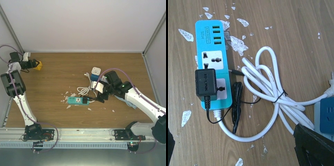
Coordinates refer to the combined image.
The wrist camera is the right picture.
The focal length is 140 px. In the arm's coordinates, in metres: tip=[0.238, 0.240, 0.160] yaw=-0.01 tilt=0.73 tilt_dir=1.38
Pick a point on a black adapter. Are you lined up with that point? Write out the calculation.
Black adapter: pixel (204, 82)
Going straight down, the gripper lands at: (220, 127)
Error right in the picture: about -0.025 m
Error up in the picture: about 0.057 m
Picture right, in the arm's axes = (cos(yaw), sin(yaw)) = (cos(-0.01), sin(-0.01)) = (1.000, -0.010)
Picture up, in the arm's axes = (-sin(yaw), cos(yaw)) = (0.010, 1.000)
Move = error right * picture right + error up * picture up = -0.025 * (1.000, -0.010) + 0.057 * (0.010, 1.000) = (-0.024, 0.057) m
New position = tip + move = (0.238, 0.240) + (-0.024, 0.057) = (0.214, 0.297) m
Distance to move = sqrt((-0.024)^2 + 0.057^2) = 0.062 m
Lined up (within 0.02 m)? 0.062 >= 0.02, so no
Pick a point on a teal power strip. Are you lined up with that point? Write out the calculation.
Teal power strip: pixel (213, 59)
Going straight down, the gripper lands at: (220, 127)
Error right in the picture: about -0.015 m
Error up in the picture: about 0.112 m
Picture right, in the arm's axes = (cos(yaw), sin(yaw)) = (cos(-0.01), sin(-0.01)) = (1.000, -0.010)
Picture up, in the arm's axes = (-sin(yaw), cos(yaw)) = (0.010, 1.000)
Move = error right * picture right + error up * picture up = -0.015 * (1.000, -0.010) + 0.112 * (0.010, 1.000) = (-0.014, 0.112) m
New position = tip + move = (0.238, 0.240) + (-0.014, 0.112) = (0.224, 0.352) m
Distance to move = sqrt((-0.014)^2 + 0.112^2) = 0.113 m
Lined up (within 0.02 m)? 0.113 >= 0.02, so no
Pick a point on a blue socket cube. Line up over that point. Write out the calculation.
Blue socket cube: pixel (332, 118)
Going straight down, the gripper lands at: (220, 127)
Error right in the picture: about 0.169 m
Error up in the picture: about 0.013 m
Picture right, in the arm's axes = (cos(yaw), sin(yaw)) = (cos(-0.01), sin(-0.01)) = (1.000, -0.010)
Picture up, in the arm's axes = (-sin(yaw), cos(yaw)) = (0.010, 1.000)
Move = error right * picture right + error up * picture up = 0.169 * (1.000, -0.010) + 0.013 * (0.010, 1.000) = (0.169, 0.011) m
New position = tip + move = (0.238, 0.240) + (0.169, 0.011) = (0.407, 0.251) m
Distance to move = sqrt(0.169^2 + 0.011^2) = 0.169 m
Lined up before moving (within 0.02 m)? 0.169 >= 0.02, so no
